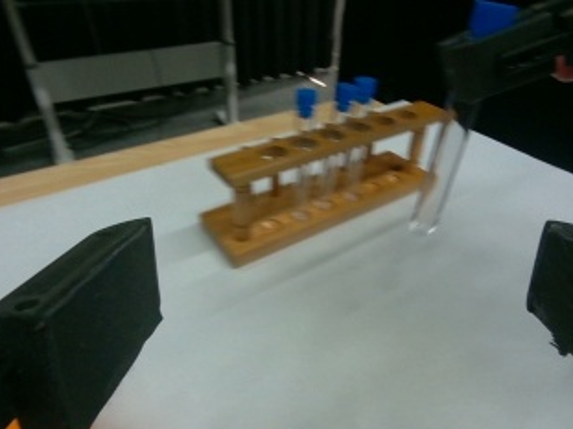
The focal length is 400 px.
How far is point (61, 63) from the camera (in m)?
1.465
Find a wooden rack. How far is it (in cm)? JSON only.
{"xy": [253, 225], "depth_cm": 34.9}
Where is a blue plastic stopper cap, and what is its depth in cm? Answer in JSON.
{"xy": [363, 81], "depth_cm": 33.6}
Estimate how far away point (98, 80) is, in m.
1.570
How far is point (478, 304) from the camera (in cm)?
30.8
